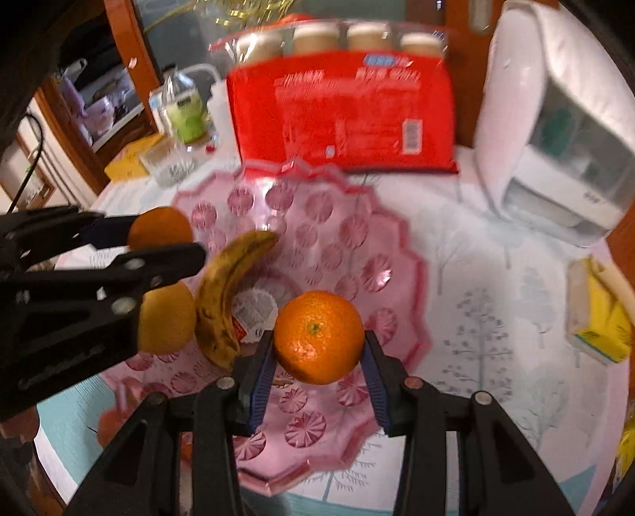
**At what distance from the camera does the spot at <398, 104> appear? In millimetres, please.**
I'd say 216 millimetres.

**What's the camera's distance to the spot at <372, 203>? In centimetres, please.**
That's 18.6 centimetres.

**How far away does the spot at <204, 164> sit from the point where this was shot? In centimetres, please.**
Approximately 36.5 centimetres.

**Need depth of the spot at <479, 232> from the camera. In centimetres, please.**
24.0 centimetres, roughly.

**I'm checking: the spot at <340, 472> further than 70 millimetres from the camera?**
Yes

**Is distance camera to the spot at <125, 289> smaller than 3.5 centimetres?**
No

